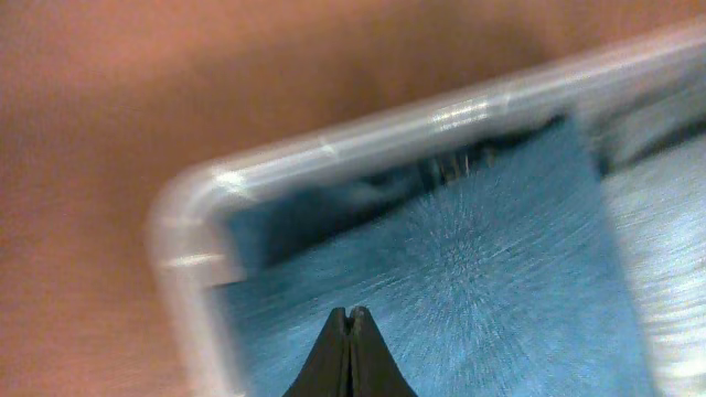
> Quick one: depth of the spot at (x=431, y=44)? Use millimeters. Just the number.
305
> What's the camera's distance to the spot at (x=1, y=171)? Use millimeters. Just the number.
270
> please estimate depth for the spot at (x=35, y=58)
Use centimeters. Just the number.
28.2
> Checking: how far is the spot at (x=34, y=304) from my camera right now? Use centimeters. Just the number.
26.0
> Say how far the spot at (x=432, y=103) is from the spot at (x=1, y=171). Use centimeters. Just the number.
34.0
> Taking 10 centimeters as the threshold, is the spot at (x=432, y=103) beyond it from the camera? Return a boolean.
True
